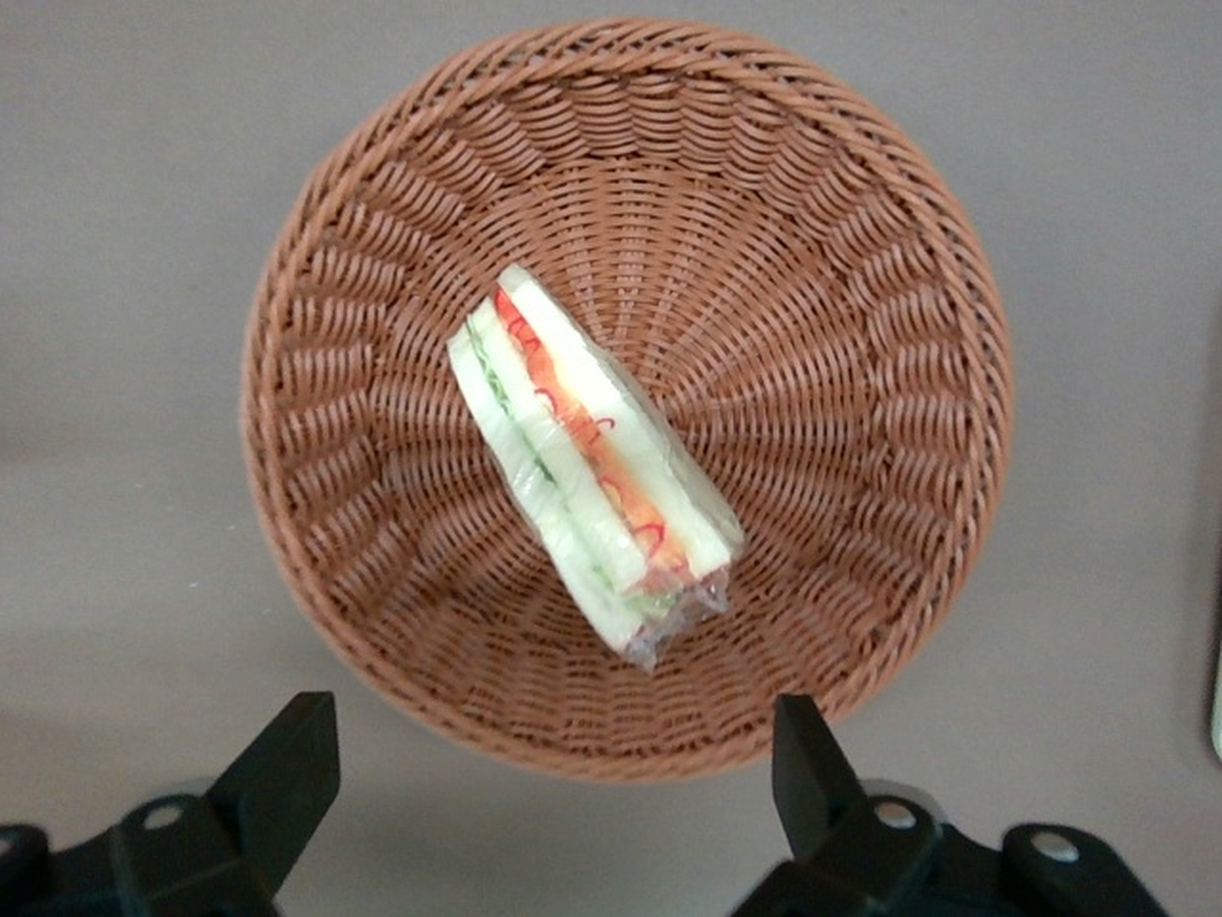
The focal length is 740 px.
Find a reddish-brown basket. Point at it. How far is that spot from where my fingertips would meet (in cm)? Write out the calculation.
Where the fingertips would meet: at (561, 705), depth ~ 16.3 cm
Reddish-brown basket: at (841, 362), depth ~ 31.6 cm
Ahead = object depth - fingertip depth = 31.6 - 16.3 = 15.3 cm
Right of the fingertips ~ 10.8 cm
Down from the fingertips ~ -9.8 cm
Distance = sqrt(ahead**2 + right**2 + down**2) = sqrt(15.3**2 + 10.8**2 + (-9.8)**2) = 21.1 cm
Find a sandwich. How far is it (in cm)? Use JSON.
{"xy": [589, 465], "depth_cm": 24.2}
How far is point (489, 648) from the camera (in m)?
0.34
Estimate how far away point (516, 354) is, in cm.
27.1
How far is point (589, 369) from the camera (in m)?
0.26
